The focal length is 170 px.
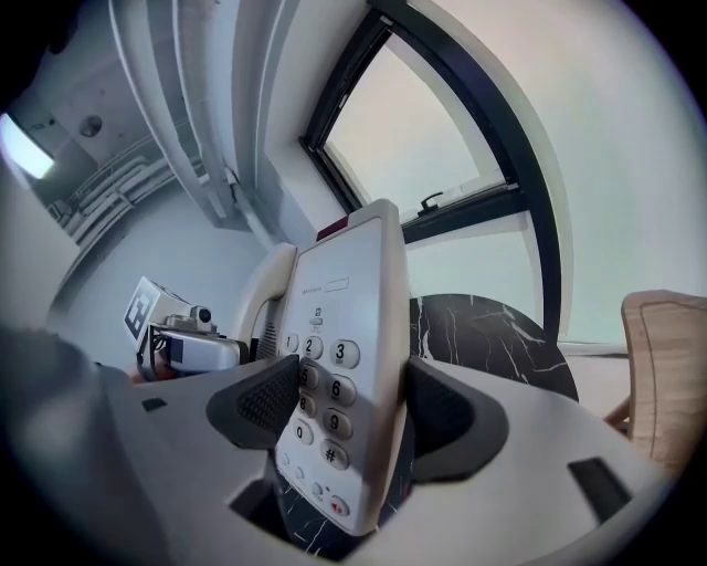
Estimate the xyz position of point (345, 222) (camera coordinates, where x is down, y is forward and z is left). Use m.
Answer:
(-0.040, 0.114, 0.007)

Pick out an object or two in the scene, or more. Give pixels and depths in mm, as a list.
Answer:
- marble table (486, 331): 317 mm
- telephone (345, 331): 90 mm

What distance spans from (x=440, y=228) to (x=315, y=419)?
801mm

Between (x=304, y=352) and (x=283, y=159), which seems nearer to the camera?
(x=304, y=352)

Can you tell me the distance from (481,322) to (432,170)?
624mm

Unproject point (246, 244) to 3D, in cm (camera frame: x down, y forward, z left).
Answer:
(-38.0, 162.1, 118.4)

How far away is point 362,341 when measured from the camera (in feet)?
0.268

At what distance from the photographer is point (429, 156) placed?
0.571 metres

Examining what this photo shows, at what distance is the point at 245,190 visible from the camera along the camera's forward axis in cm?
129.6

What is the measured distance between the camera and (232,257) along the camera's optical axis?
1.547 meters

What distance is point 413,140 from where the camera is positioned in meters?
0.565

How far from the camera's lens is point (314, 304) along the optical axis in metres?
0.108

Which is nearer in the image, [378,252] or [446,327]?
[378,252]

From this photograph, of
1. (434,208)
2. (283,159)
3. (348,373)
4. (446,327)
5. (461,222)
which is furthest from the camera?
(283,159)

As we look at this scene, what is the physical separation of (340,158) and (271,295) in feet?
3.551

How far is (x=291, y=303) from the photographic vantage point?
4.75 inches

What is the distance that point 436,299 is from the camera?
1.772 ft

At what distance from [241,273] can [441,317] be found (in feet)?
6.099
